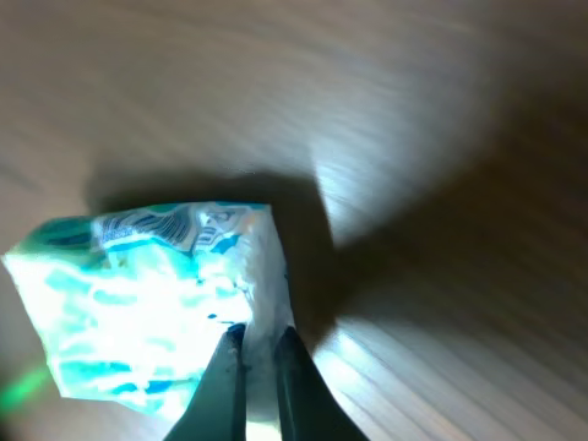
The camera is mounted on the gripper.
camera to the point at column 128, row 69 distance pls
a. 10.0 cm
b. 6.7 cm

a.

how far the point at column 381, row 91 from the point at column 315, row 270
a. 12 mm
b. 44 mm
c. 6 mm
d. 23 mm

b.

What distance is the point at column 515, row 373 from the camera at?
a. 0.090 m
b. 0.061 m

a.

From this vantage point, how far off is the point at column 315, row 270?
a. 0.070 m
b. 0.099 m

b.

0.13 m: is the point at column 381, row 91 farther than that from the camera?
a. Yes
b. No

b.

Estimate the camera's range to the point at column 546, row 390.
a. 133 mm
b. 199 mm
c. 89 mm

c.

